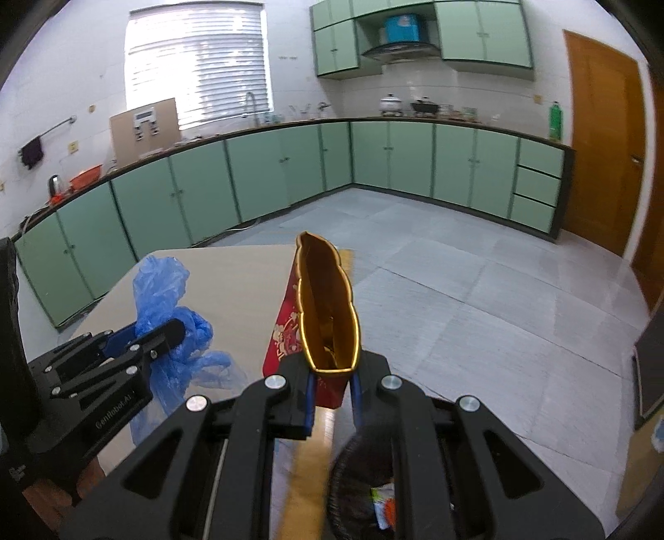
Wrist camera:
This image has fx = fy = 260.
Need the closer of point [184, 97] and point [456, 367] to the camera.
That's point [456, 367].
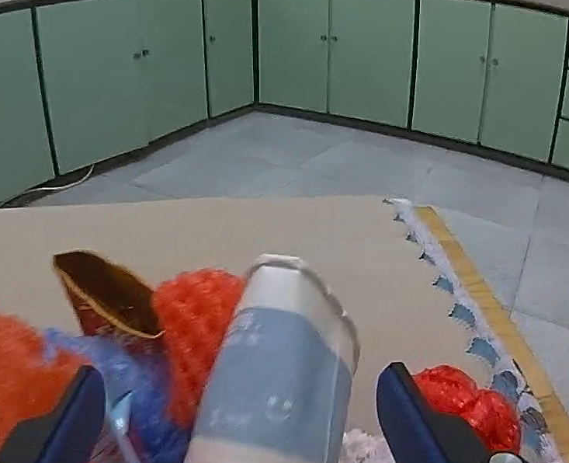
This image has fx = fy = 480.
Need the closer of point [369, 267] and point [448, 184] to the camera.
That's point [369, 267].
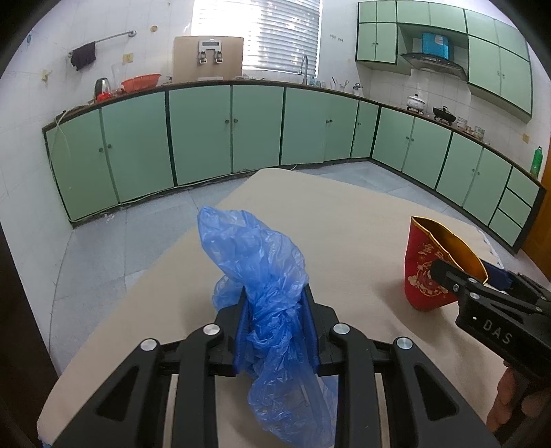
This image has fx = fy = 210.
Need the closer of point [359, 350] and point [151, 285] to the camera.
That's point [359, 350].
